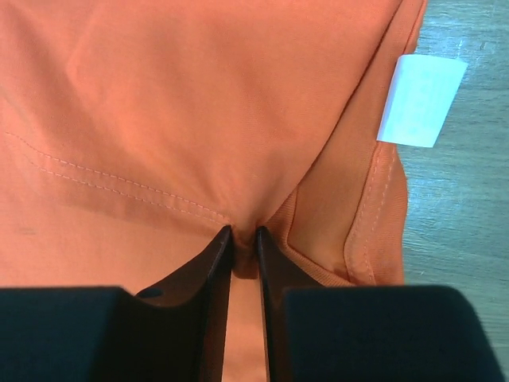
Q: To move the fabric at (x=163, y=122) toward the middle of the image, do I slide it right or left?
A: right
Q: Would cropping away the right half of the photo leave the part of the fabric at (x=163, y=122) in it?
A: yes
